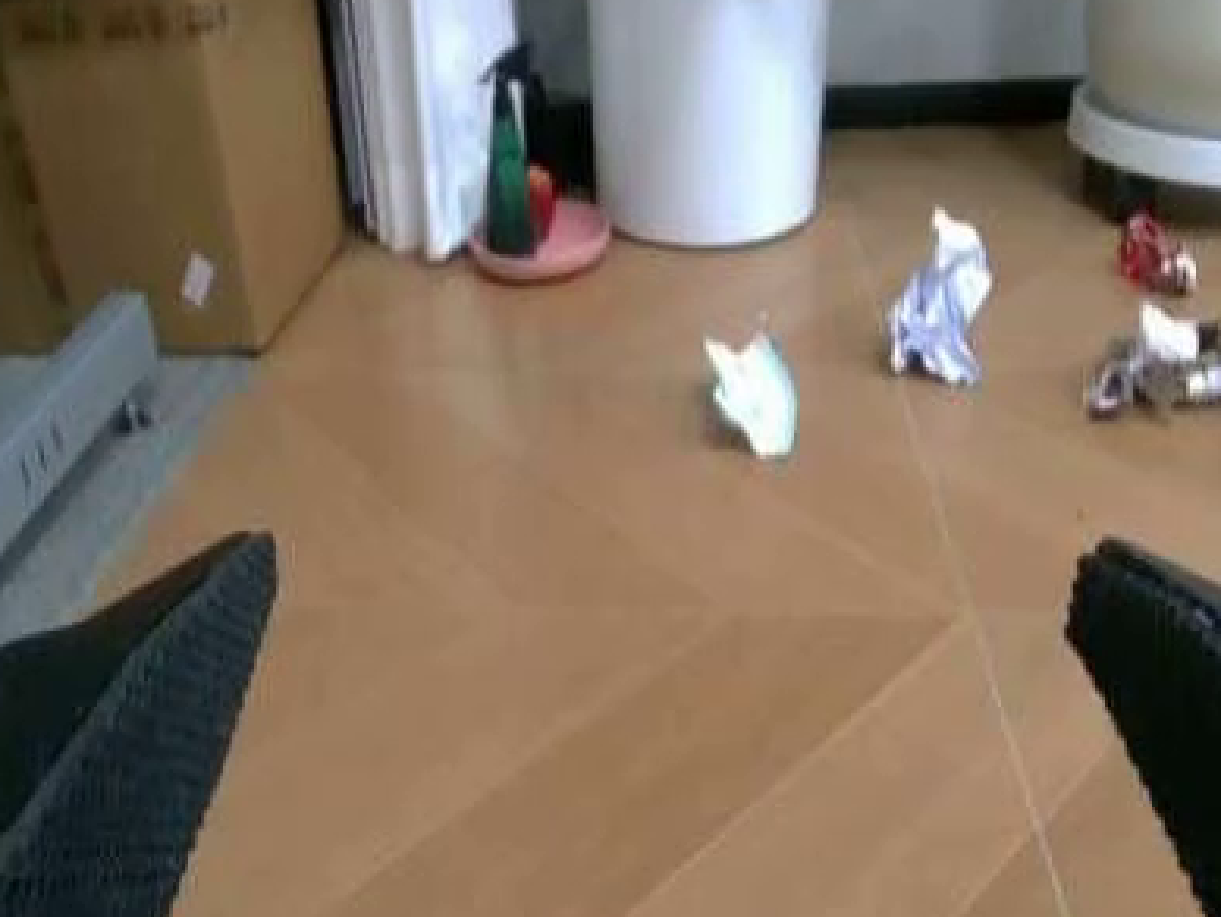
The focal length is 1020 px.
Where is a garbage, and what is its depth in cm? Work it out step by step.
Pixel: (930, 318)
Opposite edges: (901, 292), (985, 301)
Size in the image = √((985 - 901)² + (301 - 292)²) = 84 px
Actual size ≈ 9.8 cm
Depth = focal length · actual size / size in the image = 1020 · 9.8 / 84 = 119.0 cm
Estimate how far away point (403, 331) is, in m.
1.27
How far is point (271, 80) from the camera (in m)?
1.24
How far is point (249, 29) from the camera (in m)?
1.19
